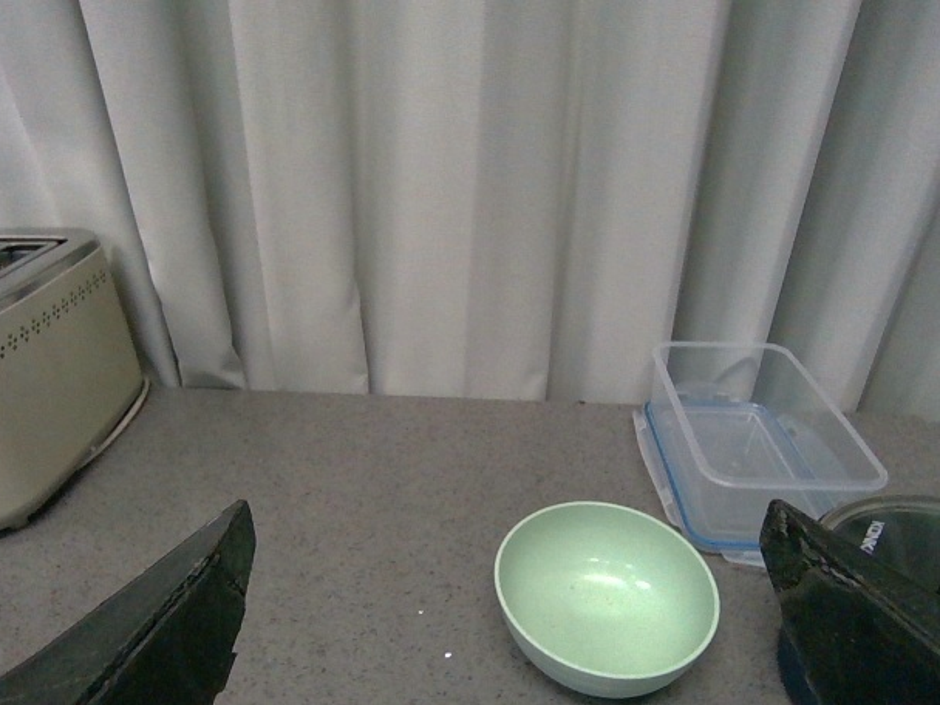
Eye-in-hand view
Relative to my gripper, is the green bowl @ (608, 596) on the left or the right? Right, that's it.
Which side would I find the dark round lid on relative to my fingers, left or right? The answer is right.
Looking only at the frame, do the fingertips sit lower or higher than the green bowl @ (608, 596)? In the frame, the fingertips appear higher than the green bowl @ (608, 596).
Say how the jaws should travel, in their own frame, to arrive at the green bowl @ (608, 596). It's 10.4 centimeters to the right, 27.6 centimeters down and 21.9 centimeters forward in the gripper's frame.
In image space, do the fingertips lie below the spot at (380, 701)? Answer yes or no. No.
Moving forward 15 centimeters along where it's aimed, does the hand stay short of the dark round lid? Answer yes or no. yes
